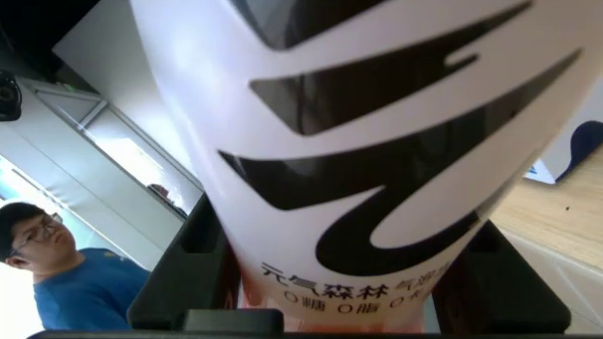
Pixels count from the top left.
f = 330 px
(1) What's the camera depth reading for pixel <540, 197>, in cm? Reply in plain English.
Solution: 34.8cm or so.
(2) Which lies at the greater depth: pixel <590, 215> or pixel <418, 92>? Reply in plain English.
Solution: Pixel <590, 215>, by depth.
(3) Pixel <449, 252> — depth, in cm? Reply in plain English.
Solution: 6.7cm or so.
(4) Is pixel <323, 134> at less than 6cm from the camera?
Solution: Yes.
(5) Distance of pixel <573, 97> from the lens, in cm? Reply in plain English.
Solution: The camera is 4.6cm from pixel <573, 97>.
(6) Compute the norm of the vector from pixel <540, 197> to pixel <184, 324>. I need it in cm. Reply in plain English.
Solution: I get 40.2cm.
